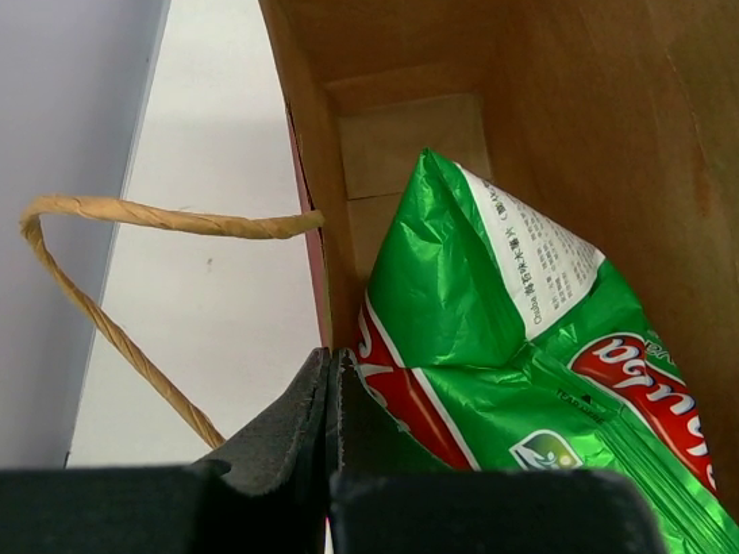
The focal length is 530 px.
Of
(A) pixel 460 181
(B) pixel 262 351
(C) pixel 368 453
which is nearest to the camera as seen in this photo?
(C) pixel 368 453

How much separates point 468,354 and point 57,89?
38.5 cm

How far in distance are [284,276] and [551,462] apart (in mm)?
289

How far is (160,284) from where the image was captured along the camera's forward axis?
410mm

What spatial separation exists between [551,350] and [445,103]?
241mm

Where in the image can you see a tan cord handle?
(127, 276)

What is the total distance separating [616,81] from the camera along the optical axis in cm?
20.8

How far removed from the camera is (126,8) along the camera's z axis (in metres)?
0.424

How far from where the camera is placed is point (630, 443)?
0.465ft

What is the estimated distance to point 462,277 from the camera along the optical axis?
15.3 centimetres

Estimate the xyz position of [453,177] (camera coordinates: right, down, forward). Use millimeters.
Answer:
(25, -30, 158)

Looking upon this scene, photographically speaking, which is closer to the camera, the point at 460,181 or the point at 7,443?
the point at 460,181

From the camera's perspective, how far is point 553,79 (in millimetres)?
254

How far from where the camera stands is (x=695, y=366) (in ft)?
0.627

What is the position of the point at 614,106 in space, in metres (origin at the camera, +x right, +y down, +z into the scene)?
(0.100, -0.070, 0.213)

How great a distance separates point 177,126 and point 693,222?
14.49 inches

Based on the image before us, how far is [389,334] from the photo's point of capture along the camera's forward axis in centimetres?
16.0

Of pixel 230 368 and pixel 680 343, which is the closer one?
pixel 680 343
